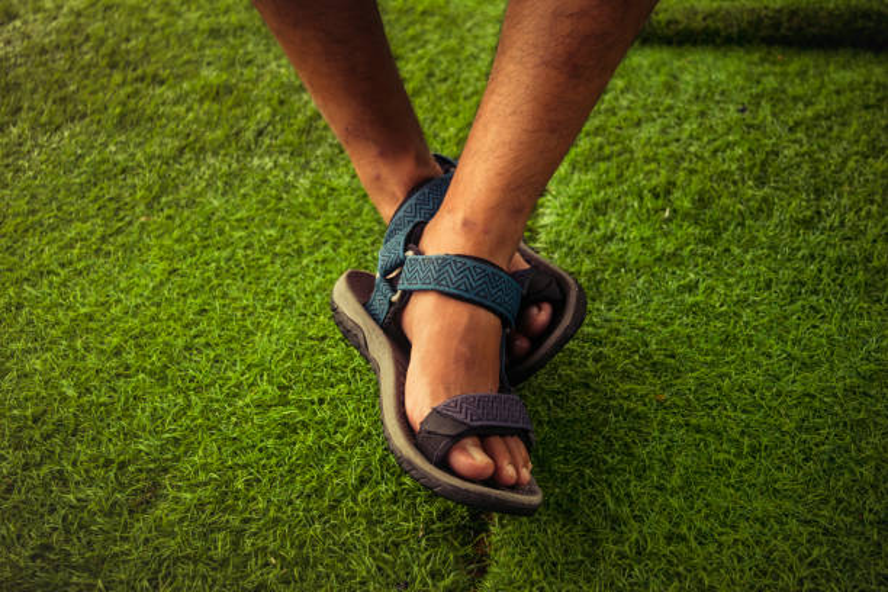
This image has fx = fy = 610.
1. how far away is the blue strap sandal at pixel (392, 359) from the camera in this shot
1: 0.787 m
2: 0.506 m
3: 0.209 m
4: 0.325 m
2
2. Looking at the blue strap sandal at pixel (392, 359), how wide is it?
1: 0.439 m
2: 0.223 m
3: 0.113 m
3
3. Would you say the velcro ankle strap at pixel (463, 282) is wider than 0.02 m?
1: Yes
2: No
1
4. How broad is the toe strap at pixel (472, 422)?
1: 0.045 m
2: 0.012 m
3: 0.029 m
4: 0.019 m
3
